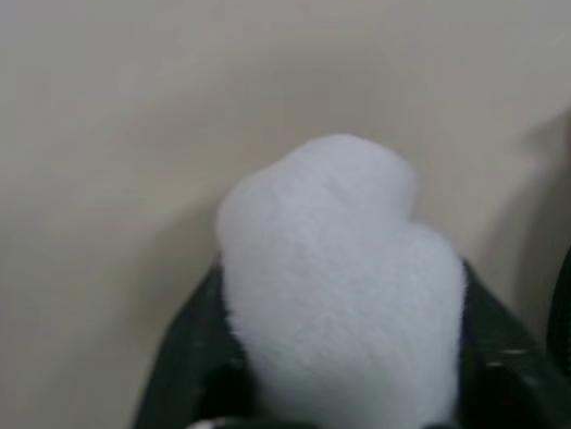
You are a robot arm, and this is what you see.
What distance separates the spot at pixel (x=362, y=415) from the camera? [inches] -> 2.4
distance from camera to the spot at pixel (x=529, y=238)? [inches] -> 4.3
How far into the scene is the spot at pixel (x=506, y=203), counting from the camera? [inches] -> 4.4
Would you say the spot at pixel (x=568, y=293) sits under 2 inches away from the camera? Reply YES or NO. -> NO.
How do the spot at pixel (x=275, y=331) and the spot at pixel (x=131, y=280) compare, which is closer to the camera? -> spot at pixel (x=275, y=331)
